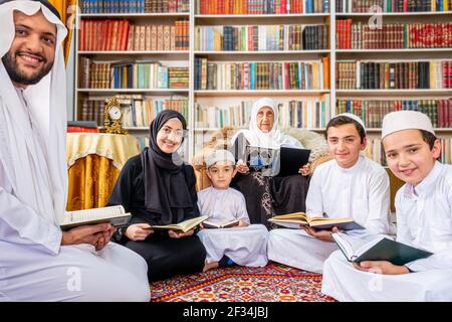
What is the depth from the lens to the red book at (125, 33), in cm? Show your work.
Opposite edges: (126, 20), (123, 50)
Physical size across the view: about 27.4 cm
Apparent size = sqrt((126 - 123)^2 + (50 - 20)^2) = 30 px
Focal length: about 390 px
Distance from the camera = focal length * physical size / apparent size = 390 * 27.4 / 30 = 356.2 cm
